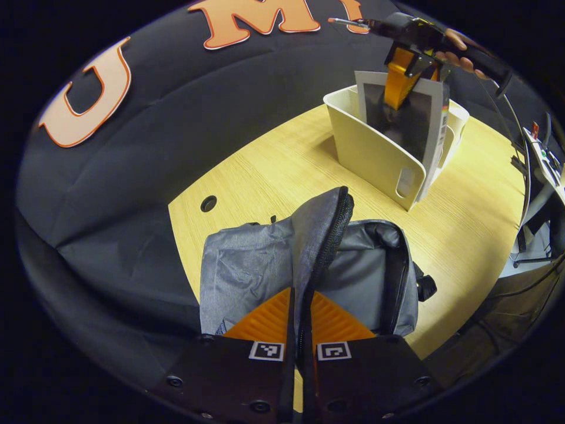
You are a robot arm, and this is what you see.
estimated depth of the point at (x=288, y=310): 10.2 cm
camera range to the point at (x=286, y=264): 30.7 cm
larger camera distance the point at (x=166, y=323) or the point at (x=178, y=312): the point at (x=178, y=312)
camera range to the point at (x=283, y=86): 47.3 cm
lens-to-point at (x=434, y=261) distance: 25.8 cm
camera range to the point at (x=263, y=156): 54.7 cm
